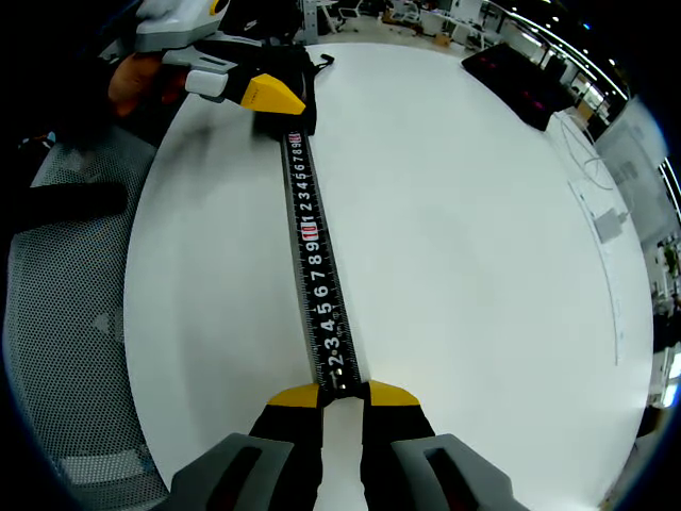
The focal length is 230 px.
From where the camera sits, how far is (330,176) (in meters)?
0.167

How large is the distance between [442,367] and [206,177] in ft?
0.818

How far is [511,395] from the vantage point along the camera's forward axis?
0.120 meters

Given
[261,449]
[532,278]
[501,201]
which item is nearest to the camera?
[261,449]

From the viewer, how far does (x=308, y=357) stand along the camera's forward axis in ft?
0.425

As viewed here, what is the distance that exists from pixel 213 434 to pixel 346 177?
22.1 centimetres

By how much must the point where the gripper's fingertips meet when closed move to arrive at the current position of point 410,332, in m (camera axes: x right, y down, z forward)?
(0.038, -0.023, 0.009)

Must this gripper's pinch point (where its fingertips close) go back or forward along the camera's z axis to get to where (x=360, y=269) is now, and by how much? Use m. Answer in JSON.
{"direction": "forward", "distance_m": 0.020}

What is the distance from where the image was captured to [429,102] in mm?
209

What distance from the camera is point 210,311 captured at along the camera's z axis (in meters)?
0.136

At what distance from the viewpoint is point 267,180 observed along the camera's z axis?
167 mm

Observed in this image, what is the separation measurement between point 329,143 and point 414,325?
166 millimetres

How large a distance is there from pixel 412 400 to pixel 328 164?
0.174m

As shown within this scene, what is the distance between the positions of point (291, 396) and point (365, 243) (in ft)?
0.346

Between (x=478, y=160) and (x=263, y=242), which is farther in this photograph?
(x=478, y=160)

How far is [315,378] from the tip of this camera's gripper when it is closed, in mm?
21

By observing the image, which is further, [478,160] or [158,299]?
[478,160]

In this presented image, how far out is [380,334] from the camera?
5.28 inches

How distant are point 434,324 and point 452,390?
49mm

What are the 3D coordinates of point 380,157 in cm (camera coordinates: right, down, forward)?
(3.2, -9.9, 17.5)

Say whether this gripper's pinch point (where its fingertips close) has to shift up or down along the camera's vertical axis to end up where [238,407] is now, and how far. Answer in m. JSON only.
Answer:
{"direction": "down", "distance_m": 0.027}

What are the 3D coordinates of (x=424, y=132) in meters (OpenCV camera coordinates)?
(0.083, -0.143, 0.188)

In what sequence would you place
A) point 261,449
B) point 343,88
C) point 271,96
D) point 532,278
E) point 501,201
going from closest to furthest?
point 261,449 → point 271,96 → point 532,278 → point 501,201 → point 343,88

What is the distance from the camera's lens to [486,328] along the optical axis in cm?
13.5

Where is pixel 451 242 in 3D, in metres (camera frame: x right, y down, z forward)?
(0.081, -0.022, 0.153)

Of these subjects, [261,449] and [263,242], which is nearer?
[261,449]

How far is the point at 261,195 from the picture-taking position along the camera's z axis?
163 mm
